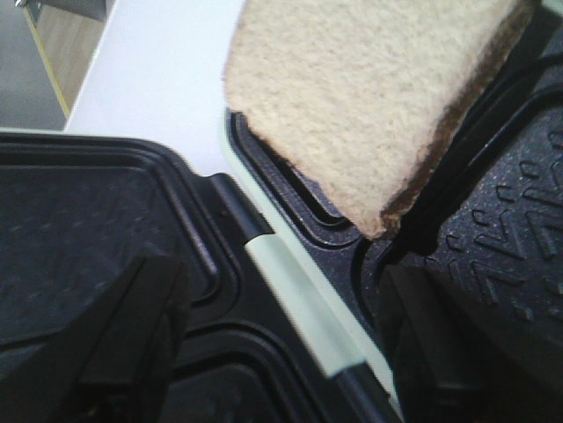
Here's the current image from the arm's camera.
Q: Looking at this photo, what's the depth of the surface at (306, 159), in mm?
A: 198 mm.
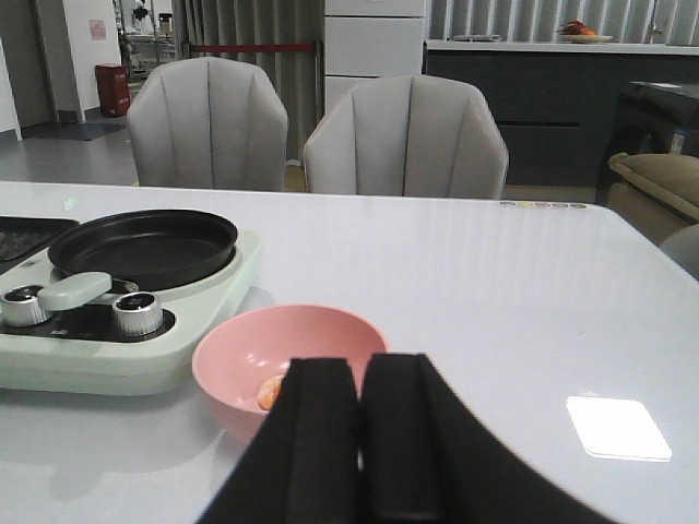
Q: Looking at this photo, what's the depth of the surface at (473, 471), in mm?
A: 72 mm.
